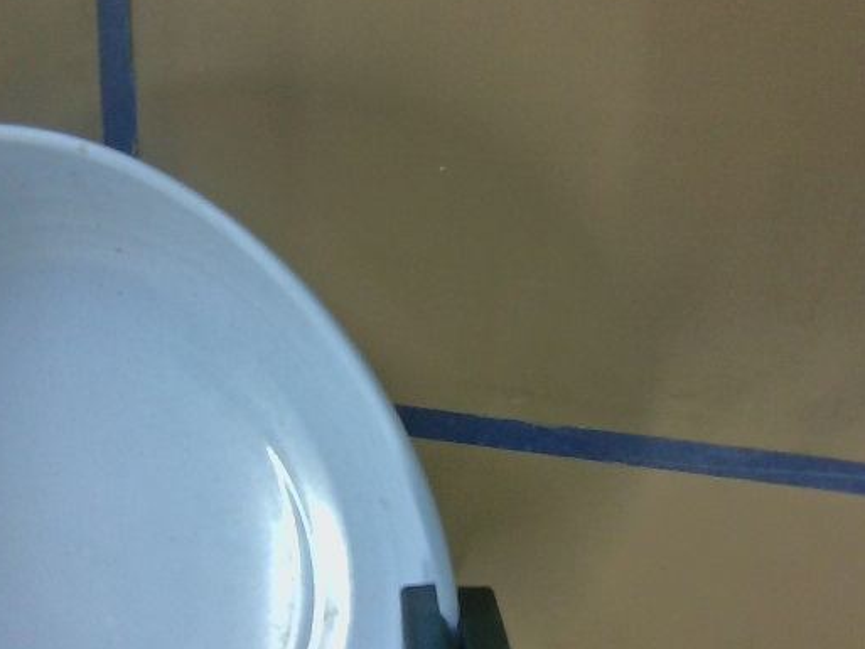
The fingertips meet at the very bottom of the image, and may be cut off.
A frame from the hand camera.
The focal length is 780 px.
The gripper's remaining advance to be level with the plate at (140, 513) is 38 mm.
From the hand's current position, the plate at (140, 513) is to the left.
